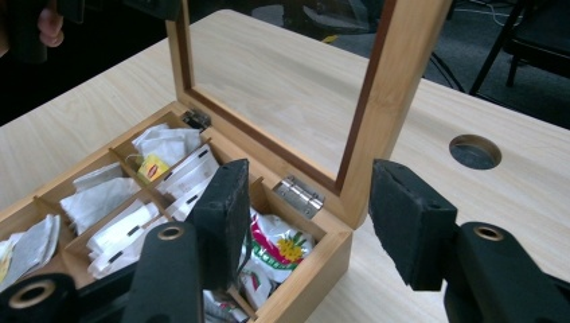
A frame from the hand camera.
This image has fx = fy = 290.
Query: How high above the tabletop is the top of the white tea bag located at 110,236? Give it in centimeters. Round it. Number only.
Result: 7
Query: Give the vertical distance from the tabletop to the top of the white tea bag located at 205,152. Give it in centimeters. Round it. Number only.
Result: 8
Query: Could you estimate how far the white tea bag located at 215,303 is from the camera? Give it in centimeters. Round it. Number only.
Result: 17
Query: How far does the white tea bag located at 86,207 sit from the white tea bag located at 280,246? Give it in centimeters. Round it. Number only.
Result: 16
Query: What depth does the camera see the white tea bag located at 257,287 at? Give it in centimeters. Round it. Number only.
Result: 19
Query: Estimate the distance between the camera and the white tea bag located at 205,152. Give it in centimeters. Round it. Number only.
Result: 26
